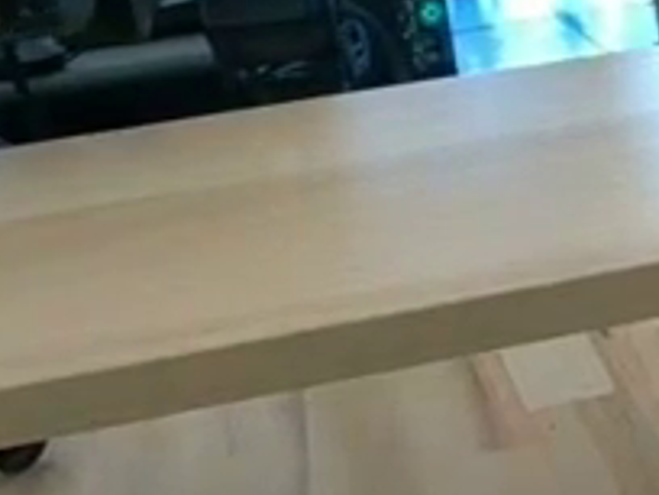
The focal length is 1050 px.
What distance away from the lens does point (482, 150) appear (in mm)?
287

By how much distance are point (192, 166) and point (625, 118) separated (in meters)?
0.124

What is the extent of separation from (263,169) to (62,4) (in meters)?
0.094

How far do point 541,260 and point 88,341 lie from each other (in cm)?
8.7

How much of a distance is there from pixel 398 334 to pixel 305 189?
9.1 centimetres

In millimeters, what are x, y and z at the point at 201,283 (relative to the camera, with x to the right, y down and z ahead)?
(-25, 8, 231)

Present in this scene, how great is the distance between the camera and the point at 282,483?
43.3 centimetres

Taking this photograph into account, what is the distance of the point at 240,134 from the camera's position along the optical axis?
1.146ft

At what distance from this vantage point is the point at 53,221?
29.1 cm

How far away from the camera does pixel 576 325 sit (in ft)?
0.641

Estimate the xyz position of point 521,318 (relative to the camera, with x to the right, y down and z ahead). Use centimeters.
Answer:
(3.6, 1.3, 19.5)

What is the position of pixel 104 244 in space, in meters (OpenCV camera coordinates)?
(-0.050, 0.000, 0.266)

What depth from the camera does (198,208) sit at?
282 mm

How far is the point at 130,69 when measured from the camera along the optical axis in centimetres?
101.8

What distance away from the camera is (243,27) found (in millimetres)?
690

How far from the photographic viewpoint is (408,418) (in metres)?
0.458
